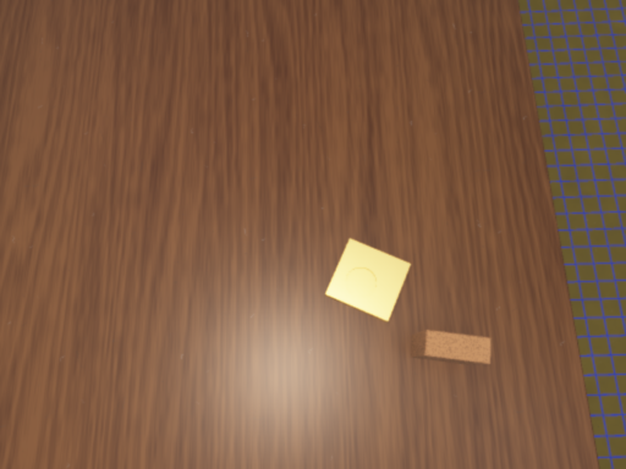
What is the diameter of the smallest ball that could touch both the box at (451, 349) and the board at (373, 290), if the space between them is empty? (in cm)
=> 2.6cm
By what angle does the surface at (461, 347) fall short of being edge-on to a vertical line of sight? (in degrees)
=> 90°
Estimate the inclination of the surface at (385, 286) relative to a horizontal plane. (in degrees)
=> 0°
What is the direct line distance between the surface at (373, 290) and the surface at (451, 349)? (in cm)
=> 10.1cm
